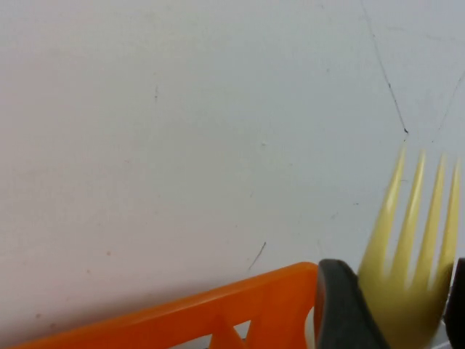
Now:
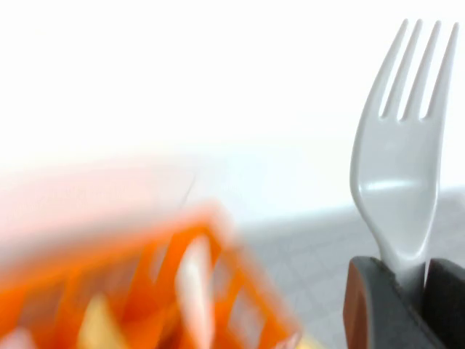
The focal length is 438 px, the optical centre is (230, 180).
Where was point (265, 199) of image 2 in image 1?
hidden
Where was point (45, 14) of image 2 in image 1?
out of view
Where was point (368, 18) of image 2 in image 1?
out of view
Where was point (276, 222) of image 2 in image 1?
hidden
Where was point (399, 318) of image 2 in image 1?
on the gripper
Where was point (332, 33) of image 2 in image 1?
[437, 39]
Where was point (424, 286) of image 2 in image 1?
on the gripper
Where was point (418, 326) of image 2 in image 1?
on the gripper
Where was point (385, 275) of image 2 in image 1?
on the gripper
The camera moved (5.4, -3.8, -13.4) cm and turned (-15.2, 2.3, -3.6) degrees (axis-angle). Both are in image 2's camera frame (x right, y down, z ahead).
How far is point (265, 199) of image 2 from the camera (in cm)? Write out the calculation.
Same point in image 1: hidden, so can't triangulate
Depth by eye ≈ 60.3 cm
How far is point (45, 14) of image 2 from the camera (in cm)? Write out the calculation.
Same point in image 1: out of view, so can't triangulate
Depth by eye ≈ 32.1 cm
